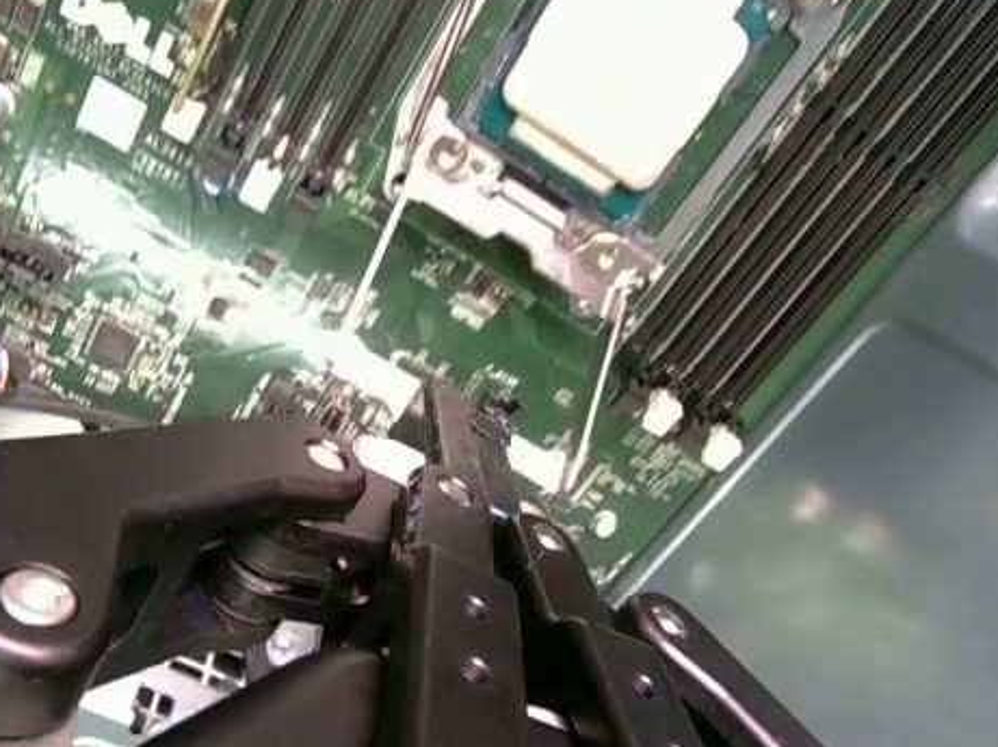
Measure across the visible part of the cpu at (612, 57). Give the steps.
Physical size ≈ 4.3 cm
Edge pixels: (543, 10), (702, 120)
Apparent size = √((702 − 543)² + (120 − 10)²) = 193 px
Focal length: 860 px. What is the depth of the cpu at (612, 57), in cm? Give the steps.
Depth = focal length × physical size / apparent size = 860 × 4.3 / 193 = 19.2 cm
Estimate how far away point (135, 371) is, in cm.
23.0
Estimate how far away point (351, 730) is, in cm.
7.8
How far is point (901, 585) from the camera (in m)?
0.18
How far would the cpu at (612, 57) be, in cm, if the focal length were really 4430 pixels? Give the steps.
Depth = focal length × physical size / apparent size = 4430 × 4.3 / 193 = 98.7 cm
